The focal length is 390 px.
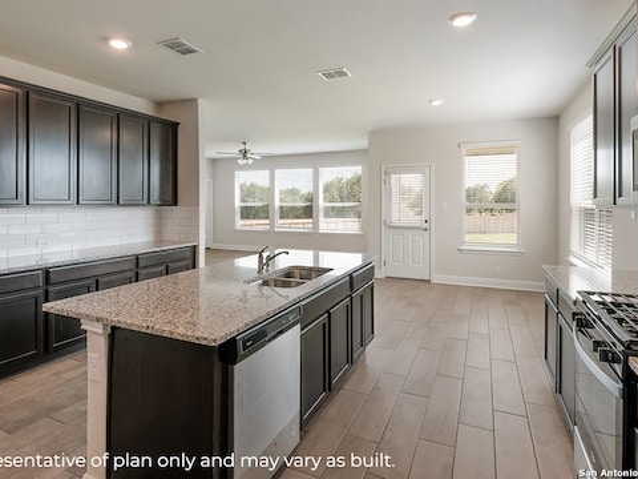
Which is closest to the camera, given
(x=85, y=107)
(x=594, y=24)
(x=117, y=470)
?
(x=117, y=470)

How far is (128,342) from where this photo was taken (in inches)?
65.0

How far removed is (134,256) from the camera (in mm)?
3928

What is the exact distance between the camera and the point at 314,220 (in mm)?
9938

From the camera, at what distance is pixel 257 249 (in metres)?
10.5

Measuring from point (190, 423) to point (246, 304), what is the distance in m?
0.56

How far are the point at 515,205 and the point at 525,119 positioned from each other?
4.29ft

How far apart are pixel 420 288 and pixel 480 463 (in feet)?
14.3

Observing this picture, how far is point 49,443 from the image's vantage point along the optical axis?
2166 millimetres

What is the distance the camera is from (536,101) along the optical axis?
16.8 ft

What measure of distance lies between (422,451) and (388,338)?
1829 millimetres

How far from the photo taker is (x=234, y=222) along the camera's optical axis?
1088cm

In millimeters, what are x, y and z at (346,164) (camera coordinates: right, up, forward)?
(657, 1830, 9647)

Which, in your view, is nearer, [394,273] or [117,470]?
[117,470]

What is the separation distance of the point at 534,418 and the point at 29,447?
2.96m

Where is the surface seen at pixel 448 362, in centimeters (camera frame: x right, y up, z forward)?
(110, -105, 339)

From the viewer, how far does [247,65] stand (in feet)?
12.4

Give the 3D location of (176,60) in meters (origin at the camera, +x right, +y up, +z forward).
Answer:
(-1.32, 1.65, 3.61)

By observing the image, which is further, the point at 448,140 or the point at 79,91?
the point at 448,140

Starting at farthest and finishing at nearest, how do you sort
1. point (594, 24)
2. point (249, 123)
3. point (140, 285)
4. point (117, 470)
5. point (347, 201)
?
1. point (347, 201)
2. point (249, 123)
3. point (594, 24)
4. point (140, 285)
5. point (117, 470)

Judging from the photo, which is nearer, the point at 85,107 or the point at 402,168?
the point at 85,107

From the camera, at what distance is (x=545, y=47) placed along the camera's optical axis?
11.1 feet

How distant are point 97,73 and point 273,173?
21.5 feet
